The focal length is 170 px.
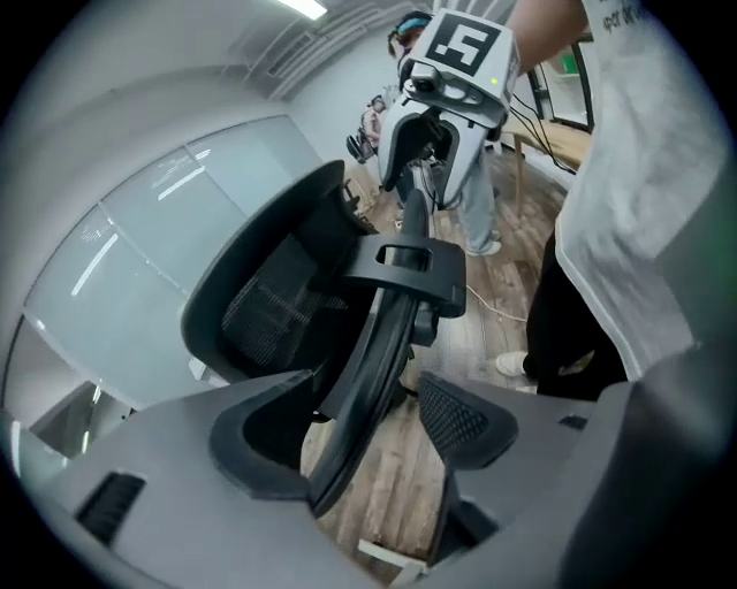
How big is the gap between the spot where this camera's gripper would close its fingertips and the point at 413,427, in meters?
0.873

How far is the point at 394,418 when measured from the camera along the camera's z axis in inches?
30.86

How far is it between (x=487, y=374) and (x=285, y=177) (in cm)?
304.1

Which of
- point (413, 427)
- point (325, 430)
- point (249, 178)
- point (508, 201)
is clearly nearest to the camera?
point (413, 427)

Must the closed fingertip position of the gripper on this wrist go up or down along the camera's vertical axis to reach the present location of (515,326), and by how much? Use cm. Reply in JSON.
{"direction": "down", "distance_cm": 12.0}

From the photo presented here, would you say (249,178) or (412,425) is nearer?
(412,425)

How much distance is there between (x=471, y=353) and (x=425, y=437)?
472 mm

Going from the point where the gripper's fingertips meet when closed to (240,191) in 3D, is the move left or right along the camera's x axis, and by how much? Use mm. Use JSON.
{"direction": "left", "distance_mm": 1490}

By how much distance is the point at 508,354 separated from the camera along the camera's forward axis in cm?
68.1

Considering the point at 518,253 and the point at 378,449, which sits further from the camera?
the point at 518,253

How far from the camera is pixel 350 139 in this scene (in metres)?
1.733

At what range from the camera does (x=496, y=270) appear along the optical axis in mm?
991

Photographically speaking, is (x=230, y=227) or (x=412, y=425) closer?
(x=412, y=425)

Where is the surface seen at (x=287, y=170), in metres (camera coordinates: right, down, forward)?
(-1.212, -1.808, 2.105)

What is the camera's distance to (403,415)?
0.770 m

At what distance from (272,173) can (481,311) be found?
9.227ft

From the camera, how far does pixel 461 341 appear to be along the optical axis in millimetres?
866

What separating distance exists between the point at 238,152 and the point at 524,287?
311.8cm

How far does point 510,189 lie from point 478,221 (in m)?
1.179

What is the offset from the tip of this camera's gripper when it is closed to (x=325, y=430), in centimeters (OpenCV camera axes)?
(-28.7, 81.3, 79.6)

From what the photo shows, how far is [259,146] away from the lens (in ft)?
5.601

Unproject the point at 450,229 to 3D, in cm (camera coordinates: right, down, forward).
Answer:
(77.5, -61.1, 151.8)

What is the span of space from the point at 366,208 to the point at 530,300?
2559 mm

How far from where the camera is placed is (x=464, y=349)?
0.828m

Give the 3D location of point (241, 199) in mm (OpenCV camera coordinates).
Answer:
(-1457, -1067, 1566)

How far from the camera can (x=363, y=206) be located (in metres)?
2.623

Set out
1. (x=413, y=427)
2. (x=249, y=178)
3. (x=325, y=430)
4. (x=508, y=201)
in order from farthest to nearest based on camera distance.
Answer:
(x=249, y=178) > (x=508, y=201) > (x=325, y=430) > (x=413, y=427)
